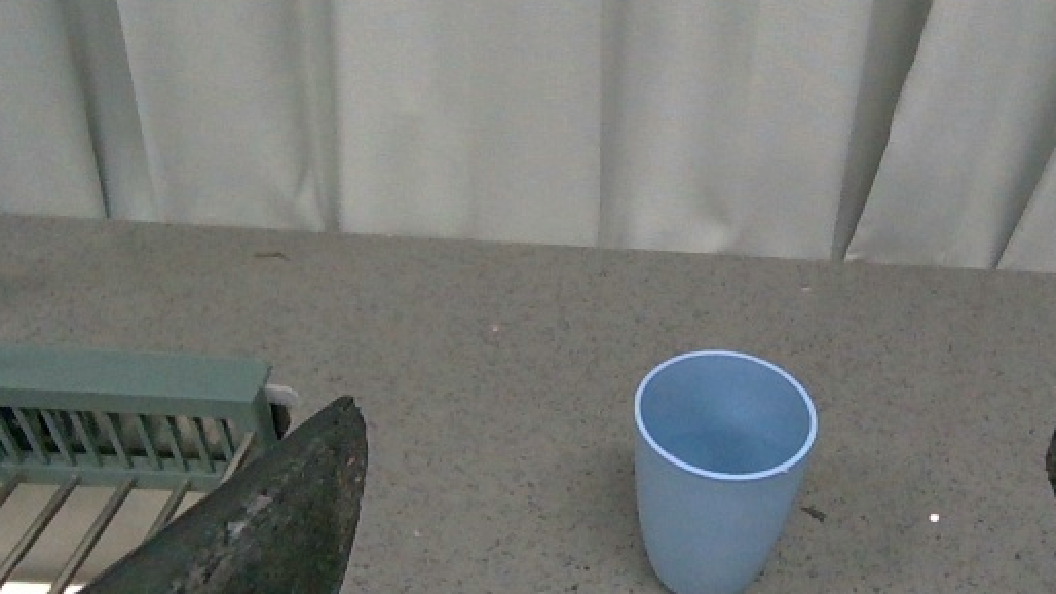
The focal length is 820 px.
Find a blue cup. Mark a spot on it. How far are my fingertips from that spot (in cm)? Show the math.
Where the fingertips would meet: pixel (697, 450), depth ≈ 10.2 cm
Blue cup: pixel (724, 420), depth ≈ 40.2 cm
Ahead = object depth − fingertip depth = 40.2 − 10.2 = 30.0 cm
Right of the fingertips ≈ 3.9 cm
Down from the fingertips ≈ 4.9 cm
Distance = √(ahead² + right² + down²) = √(30.0² + 3.9² + 4.9²) = 30.6 cm
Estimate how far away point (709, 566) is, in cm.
36.3
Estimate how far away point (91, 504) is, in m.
0.464
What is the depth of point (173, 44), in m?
0.593
